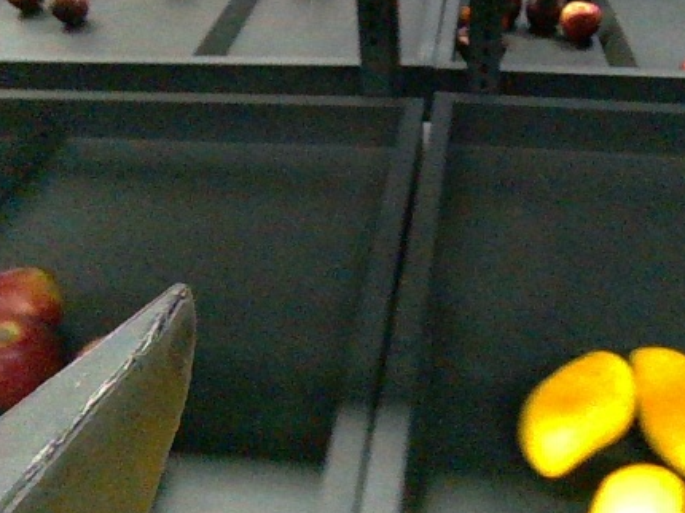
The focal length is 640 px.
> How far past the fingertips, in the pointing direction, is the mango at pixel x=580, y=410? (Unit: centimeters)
24
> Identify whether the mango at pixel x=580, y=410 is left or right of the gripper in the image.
right
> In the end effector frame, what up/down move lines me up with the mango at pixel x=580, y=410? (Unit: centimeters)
32 down
